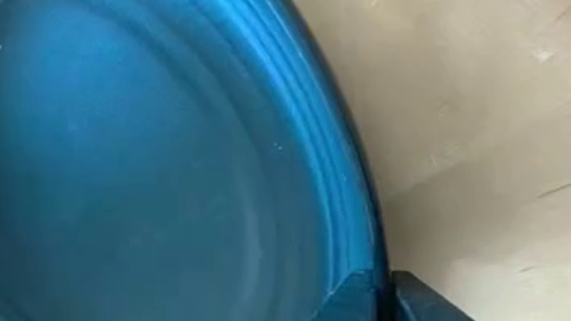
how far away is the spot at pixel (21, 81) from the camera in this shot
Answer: About 14.6 centimeters.
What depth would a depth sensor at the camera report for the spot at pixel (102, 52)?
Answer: About 13.1 centimeters.
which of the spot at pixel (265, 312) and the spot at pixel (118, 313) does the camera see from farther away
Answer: The spot at pixel (118, 313).
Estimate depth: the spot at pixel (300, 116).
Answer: About 11.2 centimeters.
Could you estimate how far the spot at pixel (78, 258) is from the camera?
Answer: About 16.1 centimeters.
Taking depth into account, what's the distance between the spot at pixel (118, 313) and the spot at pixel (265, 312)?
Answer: About 5.3 centimeters.
